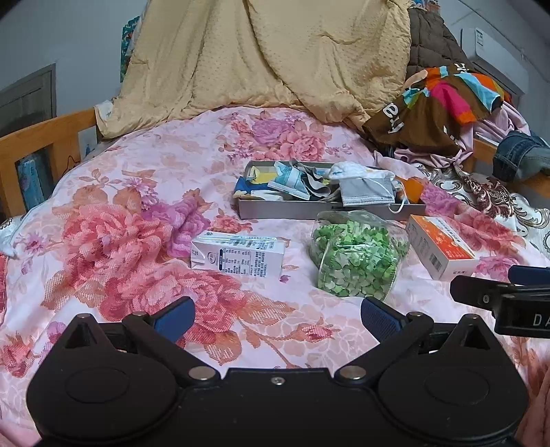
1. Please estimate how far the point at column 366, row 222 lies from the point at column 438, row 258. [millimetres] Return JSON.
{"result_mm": 122}
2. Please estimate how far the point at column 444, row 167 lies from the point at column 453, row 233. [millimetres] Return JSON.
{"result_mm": 339}
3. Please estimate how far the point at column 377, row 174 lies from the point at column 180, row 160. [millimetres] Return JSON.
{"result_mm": 393}
